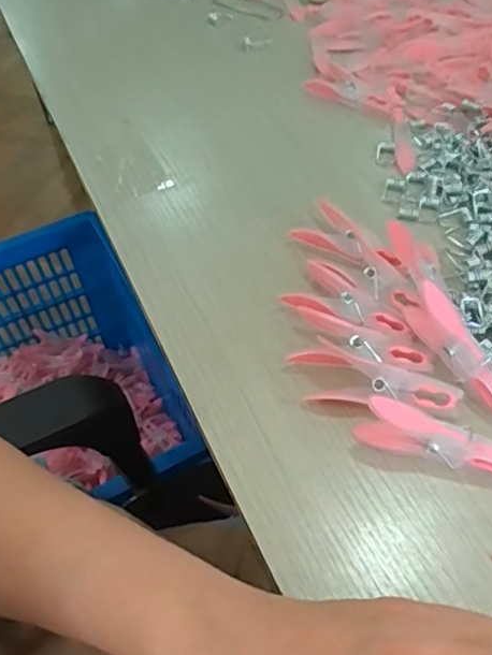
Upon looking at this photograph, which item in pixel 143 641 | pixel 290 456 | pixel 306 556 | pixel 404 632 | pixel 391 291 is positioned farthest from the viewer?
pixel 391 291

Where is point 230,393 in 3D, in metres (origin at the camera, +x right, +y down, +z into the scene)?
(-0.009, 0.036, 0.333)

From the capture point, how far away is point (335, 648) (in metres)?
0.197

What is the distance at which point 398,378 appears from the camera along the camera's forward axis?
1.031ft

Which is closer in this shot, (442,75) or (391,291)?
(391,291)

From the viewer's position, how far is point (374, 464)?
301mm

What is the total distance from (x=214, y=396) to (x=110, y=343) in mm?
739

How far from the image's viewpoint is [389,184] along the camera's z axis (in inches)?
16.67

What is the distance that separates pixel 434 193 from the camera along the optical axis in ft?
1.372

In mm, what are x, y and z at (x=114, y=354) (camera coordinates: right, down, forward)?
(-226, 47, 1036)

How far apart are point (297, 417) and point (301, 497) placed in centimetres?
4.4

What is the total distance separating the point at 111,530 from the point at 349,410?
135mm

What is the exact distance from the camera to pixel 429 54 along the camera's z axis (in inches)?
20.38

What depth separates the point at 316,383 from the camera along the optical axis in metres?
0.325

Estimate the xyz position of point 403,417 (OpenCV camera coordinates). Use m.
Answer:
(0.075, 0.043, 0.288)

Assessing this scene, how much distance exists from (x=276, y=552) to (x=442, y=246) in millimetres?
221

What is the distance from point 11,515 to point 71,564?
0.036m

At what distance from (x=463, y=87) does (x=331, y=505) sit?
36.5 centimetres

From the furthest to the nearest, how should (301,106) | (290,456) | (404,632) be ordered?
(301,106), (290,456), (404,632)

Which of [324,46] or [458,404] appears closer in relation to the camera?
[458,404]

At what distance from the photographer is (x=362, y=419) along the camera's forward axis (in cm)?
31.5

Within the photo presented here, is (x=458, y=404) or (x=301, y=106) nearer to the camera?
(x=458, y=404)

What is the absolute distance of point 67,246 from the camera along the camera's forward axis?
0.865 m
